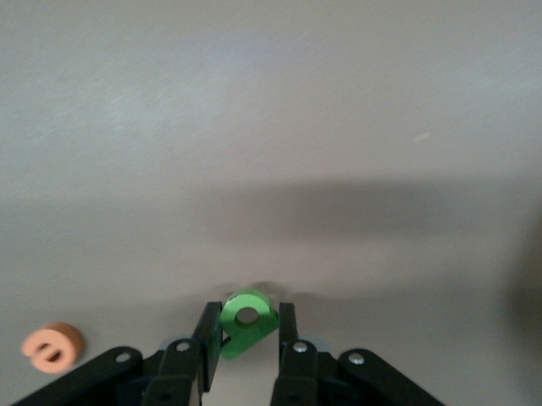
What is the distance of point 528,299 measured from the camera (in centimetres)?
17.2

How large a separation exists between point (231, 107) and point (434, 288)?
0.14m

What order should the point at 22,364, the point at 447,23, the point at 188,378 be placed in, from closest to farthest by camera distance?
the point at 188,378 < the point at 447,23 < the point at 22,364

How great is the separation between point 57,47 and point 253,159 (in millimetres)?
109

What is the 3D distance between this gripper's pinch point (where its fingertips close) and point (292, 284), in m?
0.03

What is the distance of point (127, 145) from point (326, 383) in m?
0.14

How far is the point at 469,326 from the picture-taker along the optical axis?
0.573 ft

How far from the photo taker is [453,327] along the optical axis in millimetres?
175

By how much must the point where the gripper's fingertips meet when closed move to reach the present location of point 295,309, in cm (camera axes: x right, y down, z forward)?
(2.3, -0.4, 1.1)

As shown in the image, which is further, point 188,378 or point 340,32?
point 340,32

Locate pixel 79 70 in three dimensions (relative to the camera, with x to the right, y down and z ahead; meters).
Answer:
(-0.095, -0.066, 0.159)

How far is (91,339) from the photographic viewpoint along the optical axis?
0.18 metres

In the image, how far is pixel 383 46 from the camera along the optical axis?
0.15 m

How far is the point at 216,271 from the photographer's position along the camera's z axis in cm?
17.2

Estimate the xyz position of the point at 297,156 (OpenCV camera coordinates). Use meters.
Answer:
(0.012, -0.024, 0.163)

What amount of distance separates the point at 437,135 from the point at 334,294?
0.10 m

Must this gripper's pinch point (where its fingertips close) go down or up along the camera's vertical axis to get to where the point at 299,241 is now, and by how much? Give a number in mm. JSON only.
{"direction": "up", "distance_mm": 41}

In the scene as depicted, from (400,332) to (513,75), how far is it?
0.463ft

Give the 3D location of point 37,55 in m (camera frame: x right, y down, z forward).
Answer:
(-0.115, -0.073, 0.158)

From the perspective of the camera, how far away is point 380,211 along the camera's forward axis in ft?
0.55

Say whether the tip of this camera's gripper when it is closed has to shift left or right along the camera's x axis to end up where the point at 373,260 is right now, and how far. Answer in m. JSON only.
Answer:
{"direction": "right", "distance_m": 0.063}

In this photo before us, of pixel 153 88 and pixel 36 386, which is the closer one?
pixel 153 88

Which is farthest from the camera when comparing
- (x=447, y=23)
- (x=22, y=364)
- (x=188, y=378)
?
(x=22, y=364)

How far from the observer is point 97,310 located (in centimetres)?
17.6

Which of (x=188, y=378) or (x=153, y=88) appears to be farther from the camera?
(x=153, y=88)

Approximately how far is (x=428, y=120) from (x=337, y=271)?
3.47 inches

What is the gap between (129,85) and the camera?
159mm
